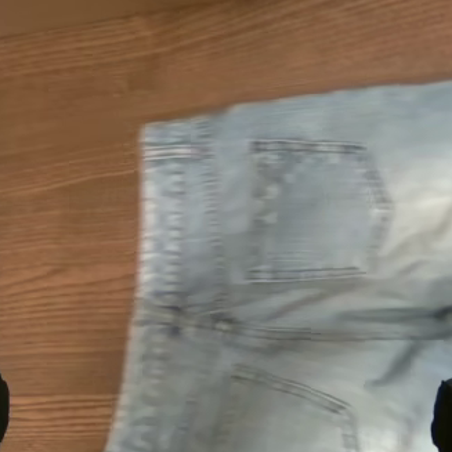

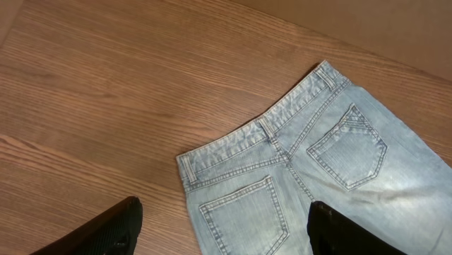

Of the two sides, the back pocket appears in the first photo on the right.
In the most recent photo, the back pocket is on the right.
